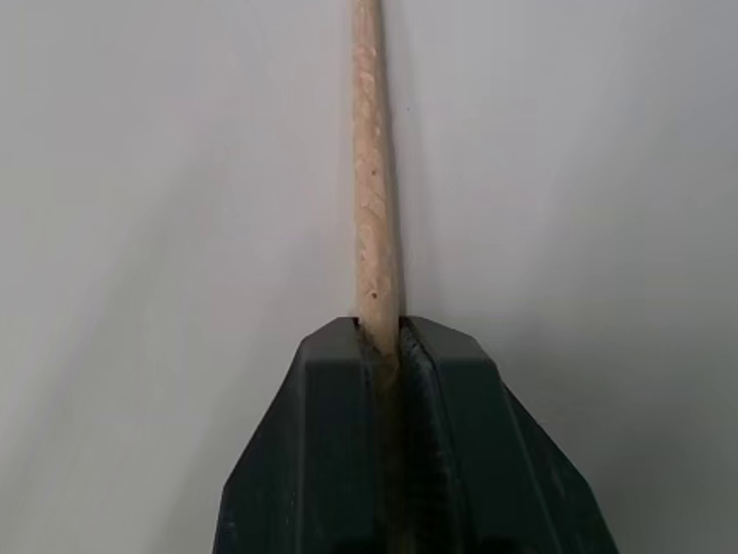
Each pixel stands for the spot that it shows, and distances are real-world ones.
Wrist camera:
The spot at (246, 144) and the spot at (254, 258) are 2.2 cm apart.
Measured from the camera, the spot at (246, 144) is 11.6 cm away.
The spot at (254, 258) lies at roughly 10.7 cm from the camera.
Out of the spot at (663, 241) and the spot at (51, 520), the one further from the camera is the spot at (663, 241).
